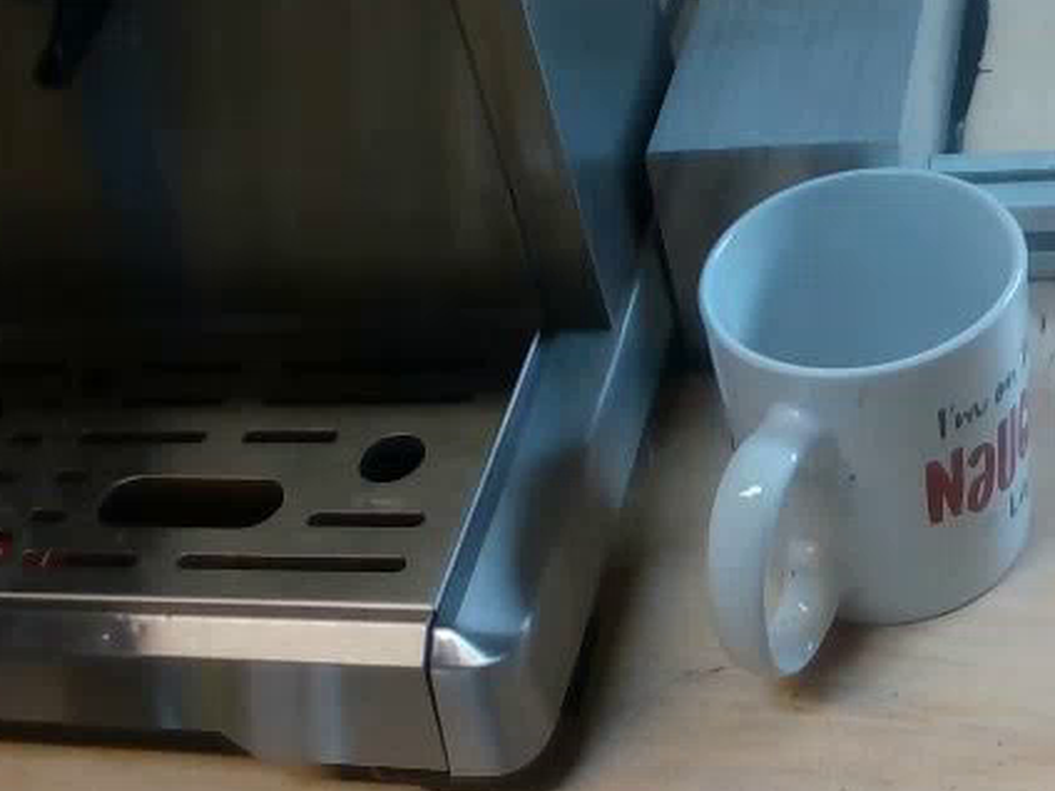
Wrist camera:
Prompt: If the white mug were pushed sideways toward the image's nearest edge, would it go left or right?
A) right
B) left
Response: A

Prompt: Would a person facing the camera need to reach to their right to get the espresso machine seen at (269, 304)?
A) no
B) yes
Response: B

